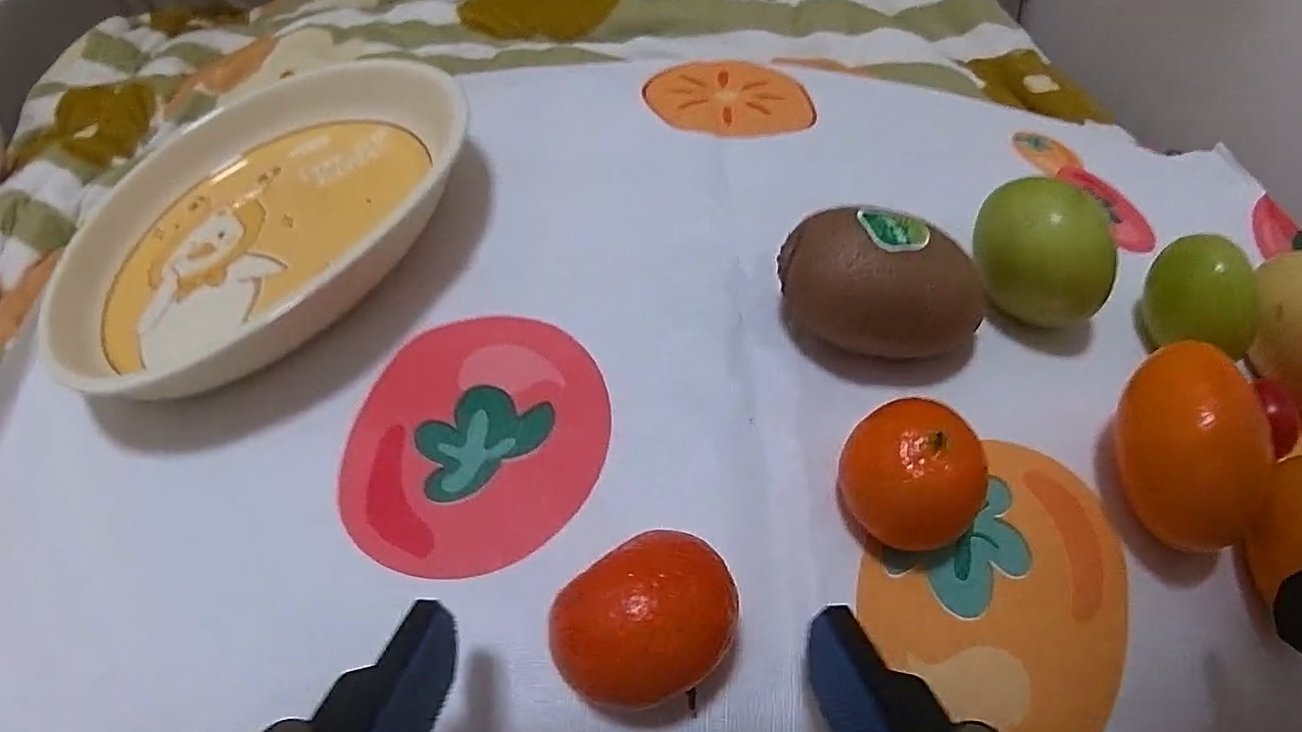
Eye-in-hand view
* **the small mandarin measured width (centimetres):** 3.9
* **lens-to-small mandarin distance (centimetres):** 11.1
